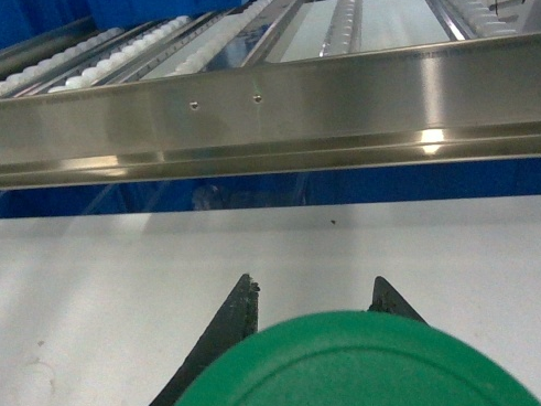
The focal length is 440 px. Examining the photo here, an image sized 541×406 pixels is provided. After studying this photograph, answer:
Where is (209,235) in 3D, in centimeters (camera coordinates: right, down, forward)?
(-6.4, 3.4, 47.5)

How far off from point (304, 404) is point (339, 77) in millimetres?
304

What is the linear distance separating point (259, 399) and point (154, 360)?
13.48 inches

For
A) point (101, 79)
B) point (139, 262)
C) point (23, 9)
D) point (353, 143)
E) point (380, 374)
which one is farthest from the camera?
point (23, 9)

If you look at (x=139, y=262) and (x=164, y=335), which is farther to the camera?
(x=139, y=262)

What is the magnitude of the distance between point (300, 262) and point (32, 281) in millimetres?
295

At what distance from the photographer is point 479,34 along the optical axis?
0.427 meters

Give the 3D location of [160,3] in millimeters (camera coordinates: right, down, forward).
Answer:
(-210, -381, 829)

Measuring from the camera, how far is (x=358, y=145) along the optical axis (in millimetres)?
374

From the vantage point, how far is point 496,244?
390 millimetres

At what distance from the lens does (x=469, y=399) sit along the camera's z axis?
63mm

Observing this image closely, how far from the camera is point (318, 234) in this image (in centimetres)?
44.2

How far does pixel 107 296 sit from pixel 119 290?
13 millimetres

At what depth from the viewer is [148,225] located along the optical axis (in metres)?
0.507

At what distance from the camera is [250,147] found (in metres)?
0.392

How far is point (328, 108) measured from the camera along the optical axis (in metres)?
0.355

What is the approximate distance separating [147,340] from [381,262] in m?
0.220

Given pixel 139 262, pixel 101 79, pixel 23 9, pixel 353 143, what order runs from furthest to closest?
pixel 23 9 > pixel 101 79 > pixel 139 262 > pixel 353 143

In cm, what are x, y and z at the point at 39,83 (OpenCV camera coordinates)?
(-34.2, -17.8, 64.6)

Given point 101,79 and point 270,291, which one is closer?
point 270,291

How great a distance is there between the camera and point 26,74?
651mm

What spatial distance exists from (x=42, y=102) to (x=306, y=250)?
283 millimetres
